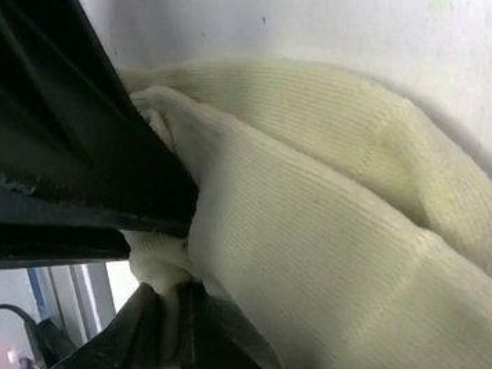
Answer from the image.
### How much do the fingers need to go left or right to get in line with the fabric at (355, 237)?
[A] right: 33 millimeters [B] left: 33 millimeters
[A]

